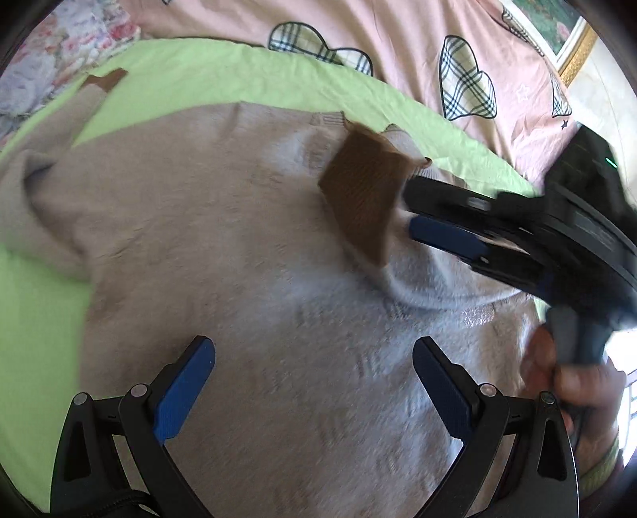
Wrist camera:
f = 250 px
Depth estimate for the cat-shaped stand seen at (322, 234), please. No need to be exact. This image doesn't seem to have a cat-shaped stand in it.
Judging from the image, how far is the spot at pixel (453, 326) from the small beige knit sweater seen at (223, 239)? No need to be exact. ~20 centimetres.
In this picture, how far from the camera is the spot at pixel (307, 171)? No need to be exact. ~20 centimetres.
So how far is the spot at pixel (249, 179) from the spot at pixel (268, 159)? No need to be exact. ~3 centimetres.
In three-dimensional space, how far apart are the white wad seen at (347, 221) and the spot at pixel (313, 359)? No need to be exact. This image doesn't seem to have a white wad in it.
